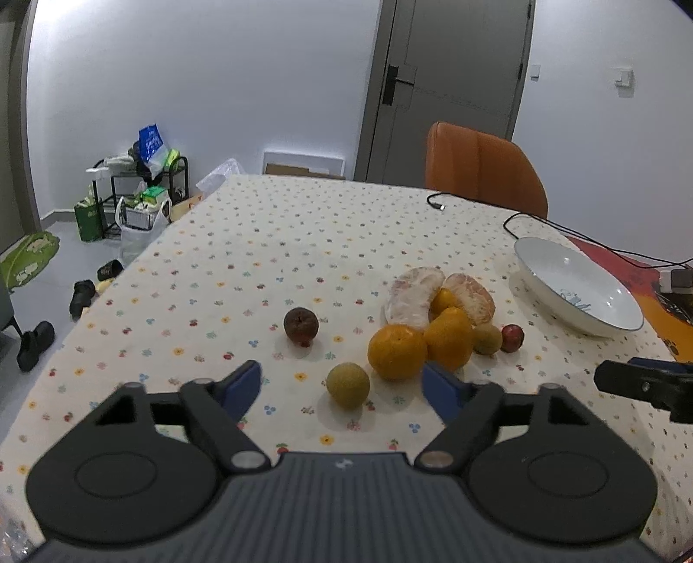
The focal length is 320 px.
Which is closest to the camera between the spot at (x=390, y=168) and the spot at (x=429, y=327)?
spot at (x=429, y=327)
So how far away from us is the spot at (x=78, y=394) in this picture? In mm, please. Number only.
149
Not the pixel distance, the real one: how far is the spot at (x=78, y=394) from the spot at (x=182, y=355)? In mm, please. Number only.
84
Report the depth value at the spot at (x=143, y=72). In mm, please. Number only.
1282
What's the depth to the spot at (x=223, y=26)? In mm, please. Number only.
1201
